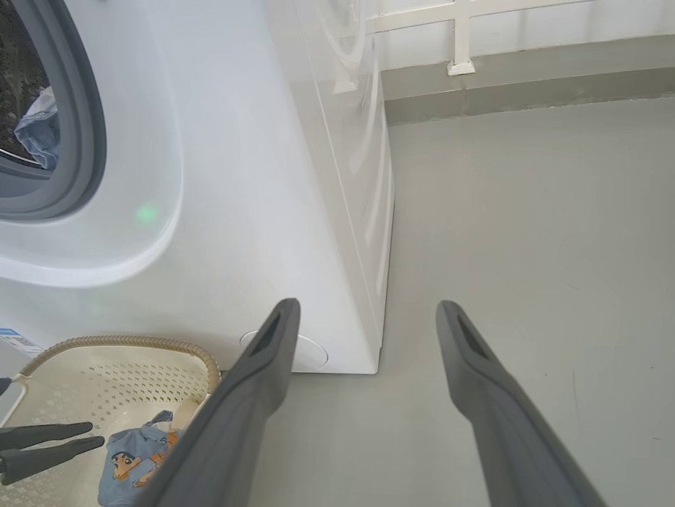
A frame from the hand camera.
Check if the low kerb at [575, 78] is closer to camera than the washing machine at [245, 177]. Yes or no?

no

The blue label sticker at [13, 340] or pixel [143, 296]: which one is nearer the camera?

Pixel [143, 296] is in front.

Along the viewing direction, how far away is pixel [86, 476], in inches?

Roughly 17 inches from the viewpoint.

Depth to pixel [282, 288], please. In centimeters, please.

The camera is 30 centimeters from pixel [282, 288].

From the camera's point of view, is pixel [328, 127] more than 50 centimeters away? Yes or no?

no

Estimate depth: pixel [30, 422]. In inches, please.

Somewhere near 16 inches.

